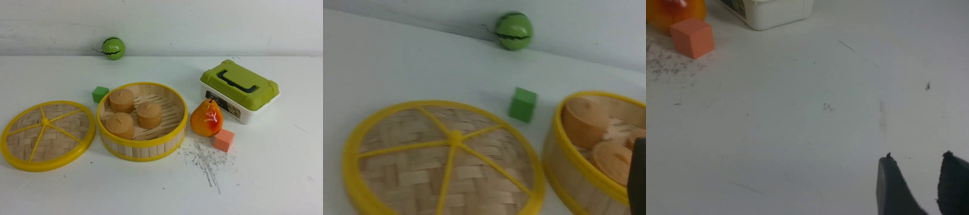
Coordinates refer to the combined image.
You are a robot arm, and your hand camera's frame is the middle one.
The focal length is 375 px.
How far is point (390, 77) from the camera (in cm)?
54.4
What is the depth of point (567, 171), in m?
0.417
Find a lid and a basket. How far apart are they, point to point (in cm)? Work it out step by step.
Lid: at (443, 161), depth ≈ 38.5 cm
Basket: at (572, 173), depth ≈ 41.1 cm
Gap in the image plane ≈ 13.8 cm
Depth gap = 41.1 - 38.5 = 2.6 cm
Straight-line distance = √(gap in the image plane² + depth gap²) = √(13.8² + 2.6²) = 14.0 cm
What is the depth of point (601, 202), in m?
0.395
